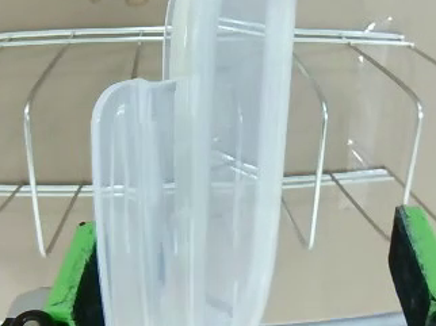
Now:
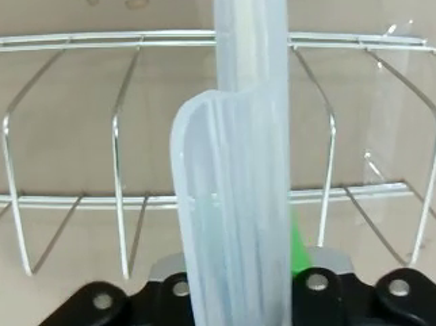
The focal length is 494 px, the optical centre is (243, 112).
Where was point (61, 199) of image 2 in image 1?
[63, 188]
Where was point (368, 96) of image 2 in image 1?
[352, 87]
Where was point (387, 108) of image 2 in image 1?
[369, 98]
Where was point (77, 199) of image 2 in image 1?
[78, 187]
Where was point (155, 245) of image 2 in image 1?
hidden
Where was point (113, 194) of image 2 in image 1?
hidden
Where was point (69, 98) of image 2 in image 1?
[73, 90]
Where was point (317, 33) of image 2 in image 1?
[305, 28]
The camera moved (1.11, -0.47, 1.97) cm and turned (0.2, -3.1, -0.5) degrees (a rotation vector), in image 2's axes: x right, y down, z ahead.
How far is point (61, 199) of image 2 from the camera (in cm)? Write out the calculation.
In image 1: (63, 188)
Lens distortion: too large to triangulate
Depth ≈ 26.4 cm
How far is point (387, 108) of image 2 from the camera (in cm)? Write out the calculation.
In image 1: (369, 98)
Lens distortion: too large to triangulate
Depth ≈ 26.5 cm
